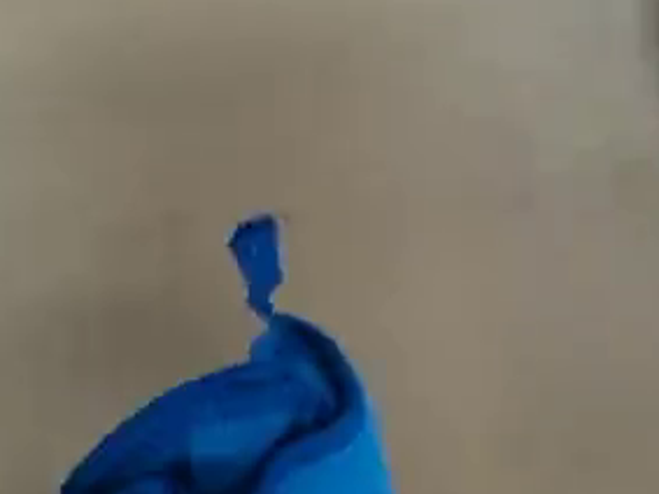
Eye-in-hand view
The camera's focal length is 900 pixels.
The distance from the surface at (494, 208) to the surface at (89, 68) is 15 centimeters.
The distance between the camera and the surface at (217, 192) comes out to 33 centimeters.
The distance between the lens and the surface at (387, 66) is 31 centimeters.
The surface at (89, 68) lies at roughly 32 centimeters from the camera.
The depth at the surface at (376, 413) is 34 centimeters.
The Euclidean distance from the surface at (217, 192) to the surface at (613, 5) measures 15 centimeters.
